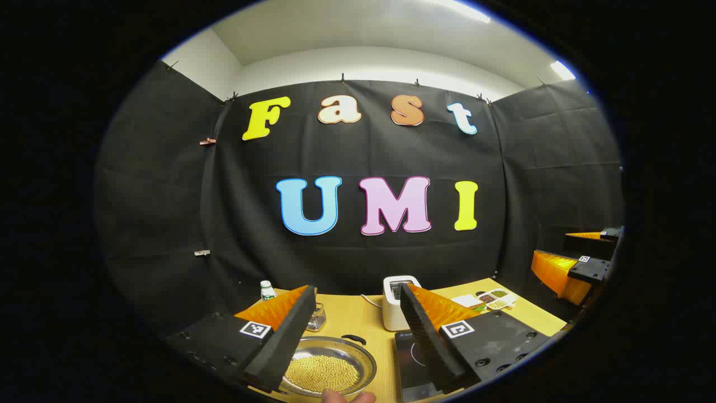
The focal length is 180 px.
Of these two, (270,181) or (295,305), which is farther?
(270,181)

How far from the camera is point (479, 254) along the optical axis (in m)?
0.901

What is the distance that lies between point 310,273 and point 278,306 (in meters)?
0.875

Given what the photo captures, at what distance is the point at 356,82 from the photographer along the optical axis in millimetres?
871

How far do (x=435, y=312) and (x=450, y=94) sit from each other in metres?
1.333

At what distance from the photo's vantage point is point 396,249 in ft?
2.908

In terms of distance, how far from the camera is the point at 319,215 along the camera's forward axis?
0.884m

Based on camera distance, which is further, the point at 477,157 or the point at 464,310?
the point at 477,157

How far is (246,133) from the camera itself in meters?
0.856

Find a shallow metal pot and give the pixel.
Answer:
[366, 358]

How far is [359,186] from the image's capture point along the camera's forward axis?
0.886m

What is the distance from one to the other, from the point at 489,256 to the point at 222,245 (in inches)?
64.66

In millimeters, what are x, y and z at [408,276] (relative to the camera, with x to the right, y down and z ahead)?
(186, 321, 650)

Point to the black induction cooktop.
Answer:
(411,358)

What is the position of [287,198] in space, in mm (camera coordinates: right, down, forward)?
(-377, -40, 873)

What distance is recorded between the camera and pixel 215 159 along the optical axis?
83.1 centimetres

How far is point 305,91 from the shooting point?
2.822ft

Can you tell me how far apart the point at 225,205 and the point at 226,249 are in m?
0.293

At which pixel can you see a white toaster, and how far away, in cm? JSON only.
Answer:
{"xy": [394, 305], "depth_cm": 44.5}
